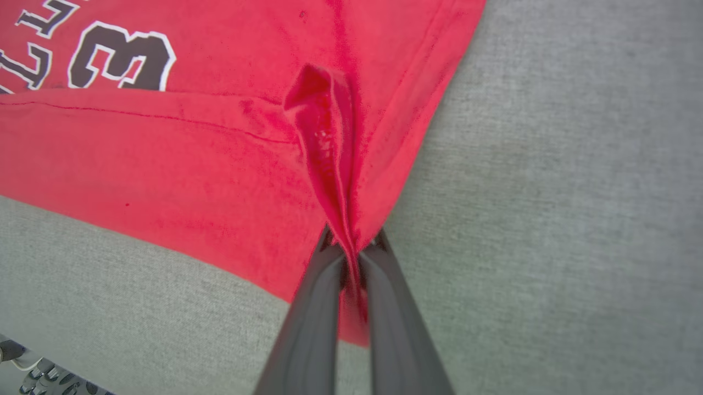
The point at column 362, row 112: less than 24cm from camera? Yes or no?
Yes.
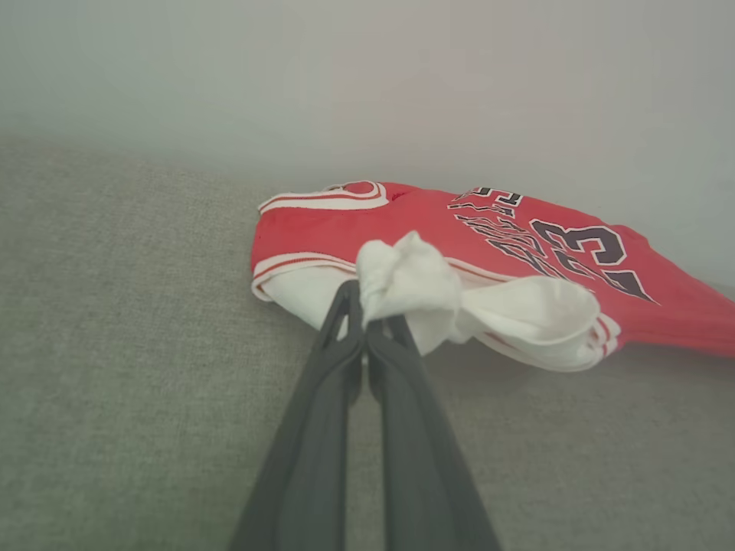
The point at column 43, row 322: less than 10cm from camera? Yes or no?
No.
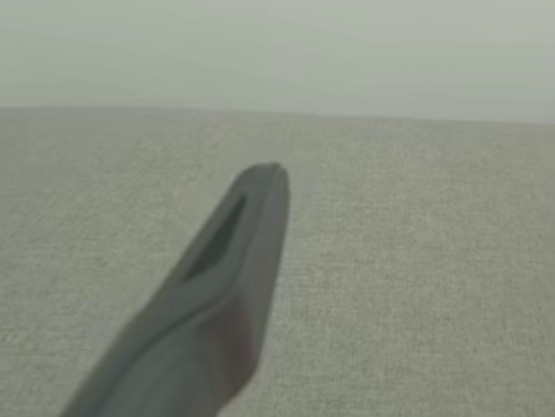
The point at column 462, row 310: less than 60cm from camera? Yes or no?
Yes.
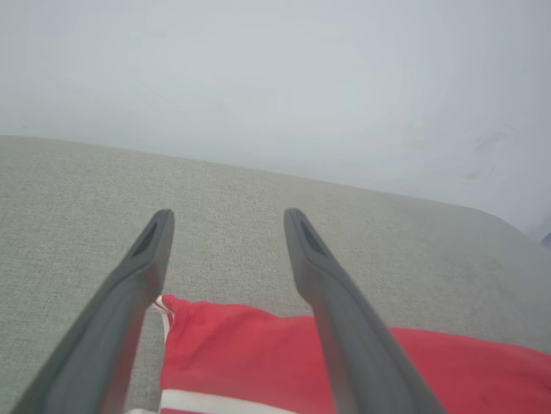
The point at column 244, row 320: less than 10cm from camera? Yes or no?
No.
